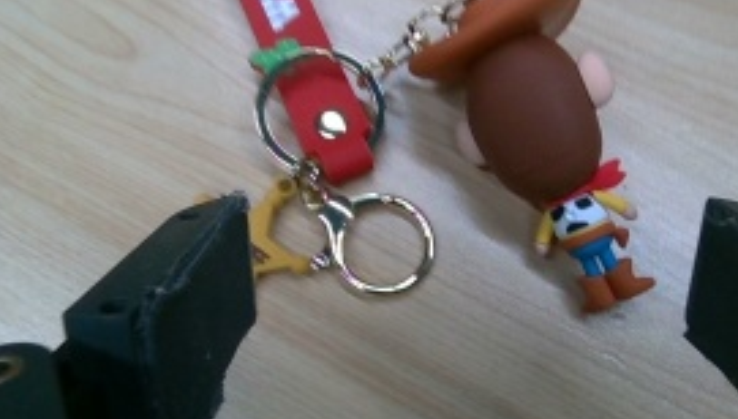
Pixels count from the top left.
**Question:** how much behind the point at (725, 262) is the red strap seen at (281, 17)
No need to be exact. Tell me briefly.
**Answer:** I'd say 3 inches.

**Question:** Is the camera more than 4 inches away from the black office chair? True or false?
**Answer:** I can't find the black office chair in this picture.

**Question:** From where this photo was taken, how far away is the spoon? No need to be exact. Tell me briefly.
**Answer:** I can't see the spoon here.

